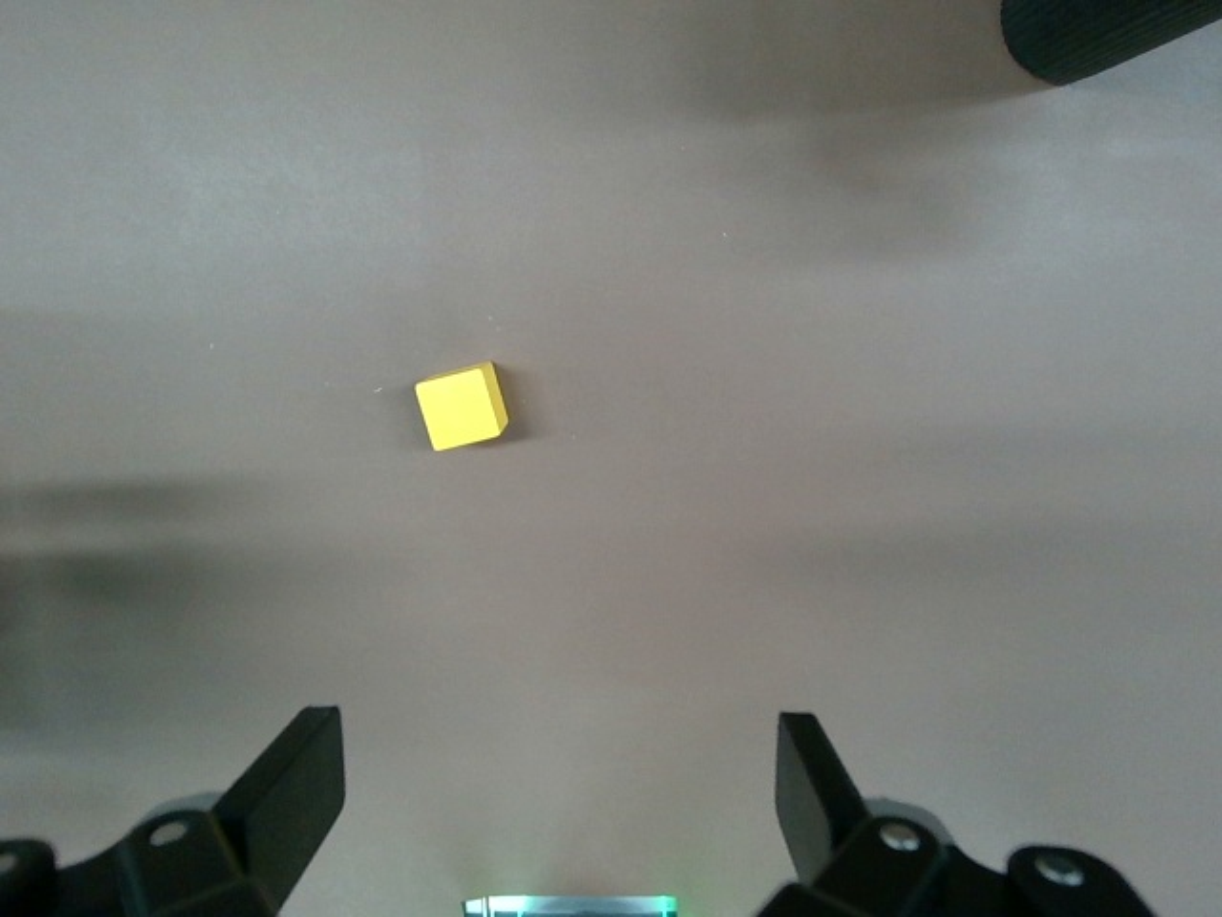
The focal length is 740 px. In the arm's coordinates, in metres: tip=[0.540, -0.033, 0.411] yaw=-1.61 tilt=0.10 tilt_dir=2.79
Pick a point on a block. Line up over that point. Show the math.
Block: pixel (461, 405)
Spot straight below the gripper: (612, 426)
Error right in the picture ≈ -0.104 m
Error up in the picture ≈ 0.024 m
Picture right, in the arm's axes = (cos(yaw), sin(yaw)) = (cos(-1.61), sin(-1.61)) = (-0.039, -0.999)
Picture up, in the arm's axes = (-sin(yaw), cos(yaw)) = (0.999, -0.039)
Move = error right * picture right + error up * picture up = -0.104 * (-0.039, -0.999) + 0.024 * (0.999, -0.039) = (0.028, 0.103) m
Goal = tip + move = (0.540, -0.033) + (0.028, 0.103) = (0.568, 0.070) m
Distance to move = sqrt(0.028^2 + 0.103^2) = 0.107 m
Already lined up (within 0.02 m)? 0.107 >= 0.02, so no
